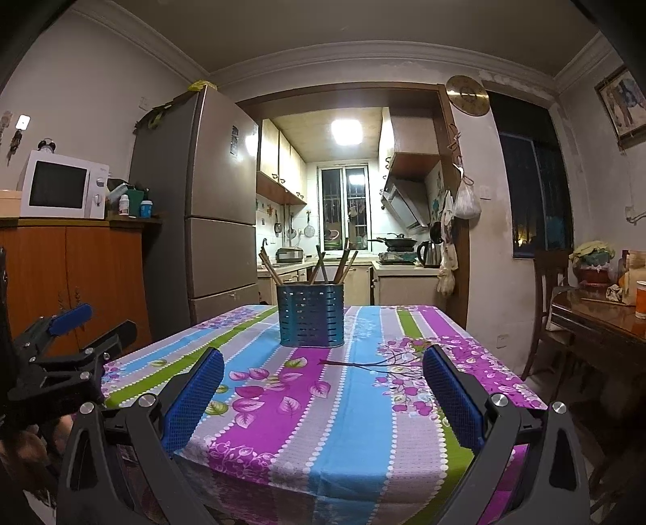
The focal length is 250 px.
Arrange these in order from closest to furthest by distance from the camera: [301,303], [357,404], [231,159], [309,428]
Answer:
1. [309,428]
2. [357,404]
3. [301,303]
4. [231,159]

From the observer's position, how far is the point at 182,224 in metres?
0.941

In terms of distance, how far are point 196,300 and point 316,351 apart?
69.0 centimetres

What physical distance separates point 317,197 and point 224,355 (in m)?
3.472

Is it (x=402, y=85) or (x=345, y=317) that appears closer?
(x=345, y=317)

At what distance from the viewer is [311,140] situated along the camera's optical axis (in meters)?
2.796

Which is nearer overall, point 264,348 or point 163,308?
point 264,348

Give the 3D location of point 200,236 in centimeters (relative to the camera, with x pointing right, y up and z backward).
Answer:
(-52.6, 16.8, -98.4)

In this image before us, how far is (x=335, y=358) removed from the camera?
46.9 cm

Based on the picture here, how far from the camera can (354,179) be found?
3632 millimetres

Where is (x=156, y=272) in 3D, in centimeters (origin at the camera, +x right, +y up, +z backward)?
(-79.2, 1.1, -101.1)

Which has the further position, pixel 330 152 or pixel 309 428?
pixel 330 152

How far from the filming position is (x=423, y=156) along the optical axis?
64.64 inches

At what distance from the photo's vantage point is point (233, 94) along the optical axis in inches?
59.58

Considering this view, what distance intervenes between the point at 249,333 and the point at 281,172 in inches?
90.02

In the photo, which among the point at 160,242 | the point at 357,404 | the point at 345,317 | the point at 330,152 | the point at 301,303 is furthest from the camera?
the point at 330,152

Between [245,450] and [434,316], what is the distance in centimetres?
67.6

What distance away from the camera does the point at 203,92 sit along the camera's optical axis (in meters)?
0.866

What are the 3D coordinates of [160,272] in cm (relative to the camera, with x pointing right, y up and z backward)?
(-76.2, 1.3, -100.2)

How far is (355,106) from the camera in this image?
1596mm

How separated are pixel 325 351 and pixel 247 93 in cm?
194.0

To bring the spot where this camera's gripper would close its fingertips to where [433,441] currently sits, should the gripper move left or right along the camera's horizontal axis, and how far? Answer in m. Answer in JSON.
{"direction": "right", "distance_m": 0.120}

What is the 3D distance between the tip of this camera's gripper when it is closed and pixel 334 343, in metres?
0.419

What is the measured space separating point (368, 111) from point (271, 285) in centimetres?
193.8

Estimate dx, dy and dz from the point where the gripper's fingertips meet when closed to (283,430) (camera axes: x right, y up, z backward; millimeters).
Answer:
(-46, -147, -122)

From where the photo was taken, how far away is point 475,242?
1327 millimetres

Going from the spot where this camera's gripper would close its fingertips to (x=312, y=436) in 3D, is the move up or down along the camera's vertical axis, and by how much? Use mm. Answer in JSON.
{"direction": "down", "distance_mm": 148}
